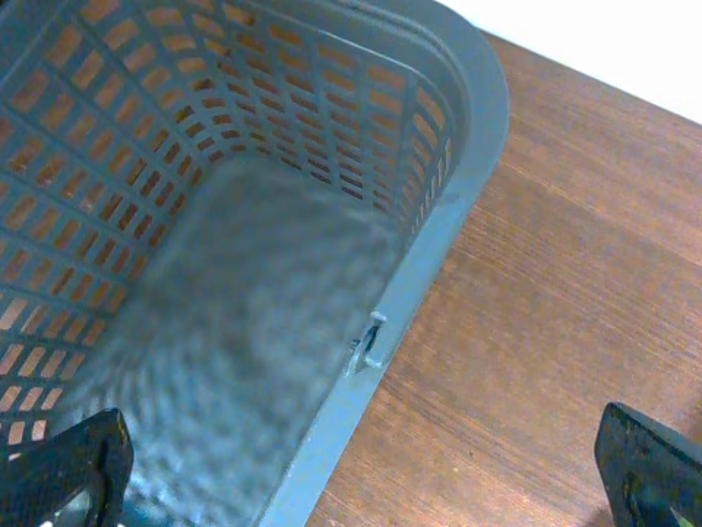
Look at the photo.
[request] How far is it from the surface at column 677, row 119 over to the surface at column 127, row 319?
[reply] Straight line: 62.3 centimeters.
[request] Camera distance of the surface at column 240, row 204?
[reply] 50.5 centimeters.
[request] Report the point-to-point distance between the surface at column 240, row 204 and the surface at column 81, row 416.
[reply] ~25.8 centimeters
